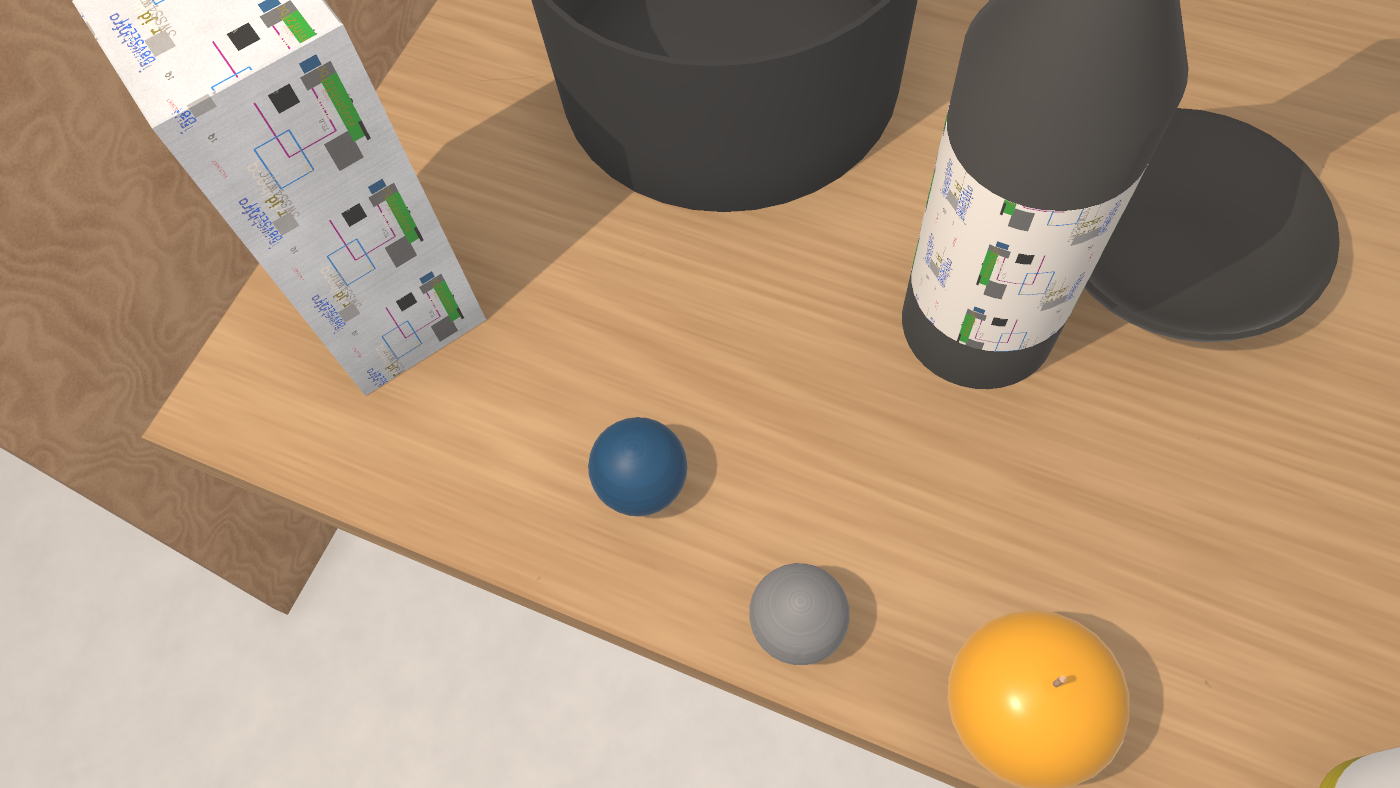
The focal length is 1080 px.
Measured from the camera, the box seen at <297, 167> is 403 mm away.
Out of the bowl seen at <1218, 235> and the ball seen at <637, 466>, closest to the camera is the ball.
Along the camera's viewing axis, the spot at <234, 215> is 402 mm out.
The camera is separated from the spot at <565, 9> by 607 mm.
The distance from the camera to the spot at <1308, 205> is 527 mm.
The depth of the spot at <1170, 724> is 454 mm.
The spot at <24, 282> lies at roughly 766 mm from the camera.
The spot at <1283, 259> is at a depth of 530 mm.
